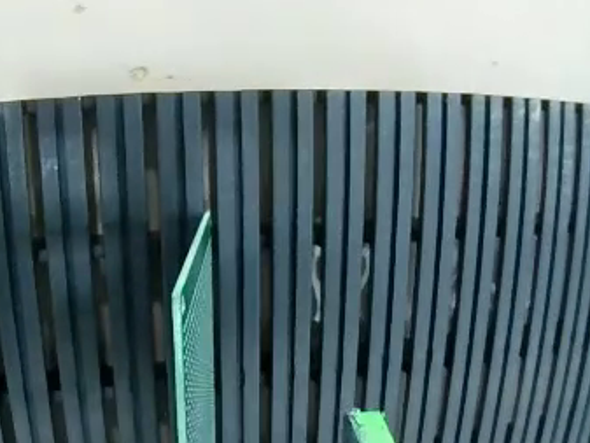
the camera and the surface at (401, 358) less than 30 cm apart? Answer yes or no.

Yes.

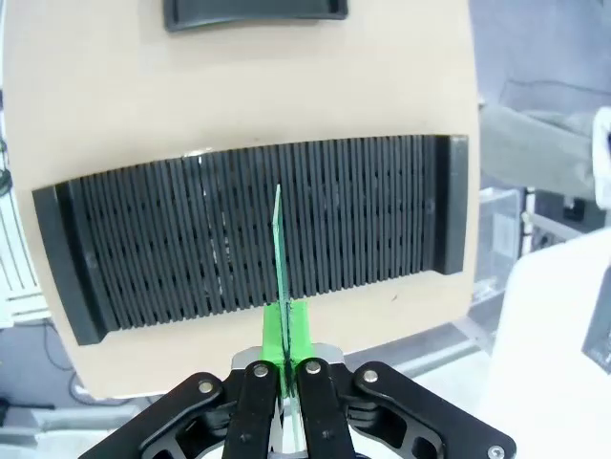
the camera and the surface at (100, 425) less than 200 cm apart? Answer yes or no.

Yes.

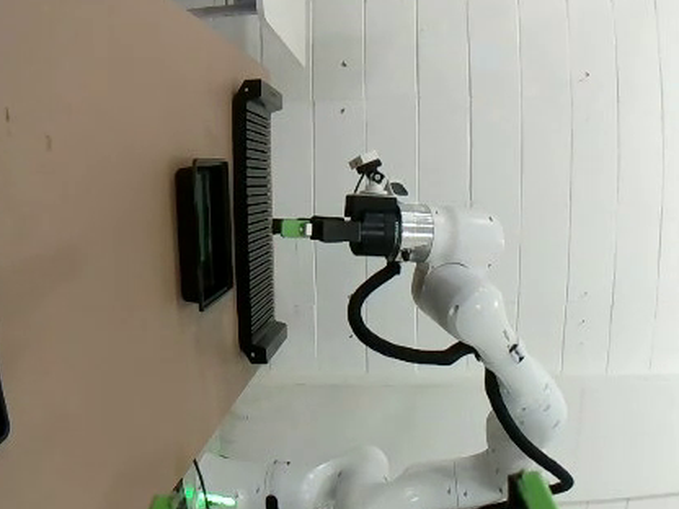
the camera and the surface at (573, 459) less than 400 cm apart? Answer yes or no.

Yes.

